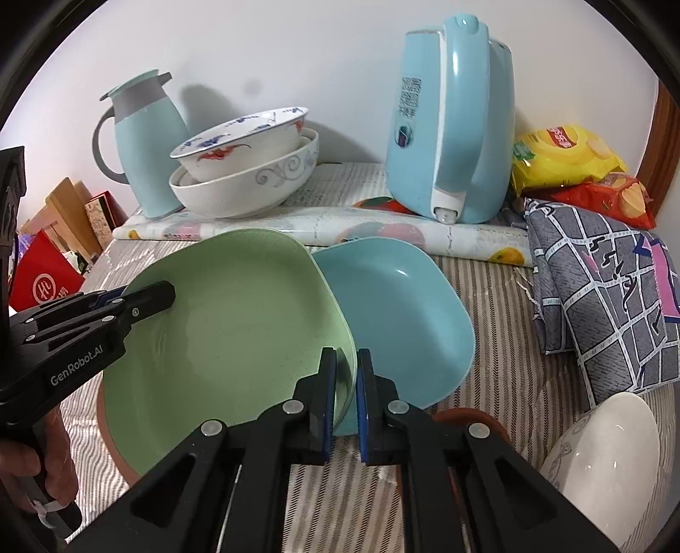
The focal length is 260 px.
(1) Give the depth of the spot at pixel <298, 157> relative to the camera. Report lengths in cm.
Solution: Depth: 23.9cm.
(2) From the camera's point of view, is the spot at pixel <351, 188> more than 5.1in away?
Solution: yep
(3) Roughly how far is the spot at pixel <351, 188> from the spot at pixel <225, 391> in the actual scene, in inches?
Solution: approx 10.8in
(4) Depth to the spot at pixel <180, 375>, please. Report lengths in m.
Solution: 0.140m or so.
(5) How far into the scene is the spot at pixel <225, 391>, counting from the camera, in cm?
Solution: 14.0cm.
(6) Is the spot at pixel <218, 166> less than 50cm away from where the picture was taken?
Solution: yep
